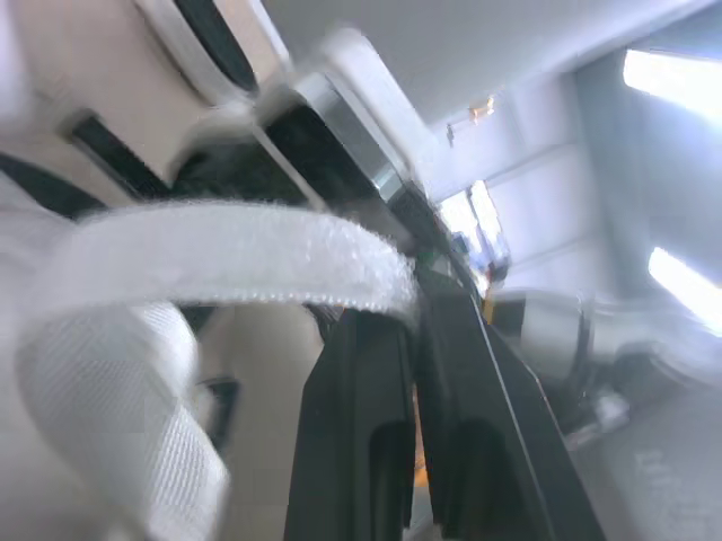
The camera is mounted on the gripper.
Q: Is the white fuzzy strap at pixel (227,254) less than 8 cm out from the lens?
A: Yes.
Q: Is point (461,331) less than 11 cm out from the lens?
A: Yes.
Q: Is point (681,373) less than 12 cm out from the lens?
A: No.
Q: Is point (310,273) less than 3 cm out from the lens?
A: No.
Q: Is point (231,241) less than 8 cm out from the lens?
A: Yes.
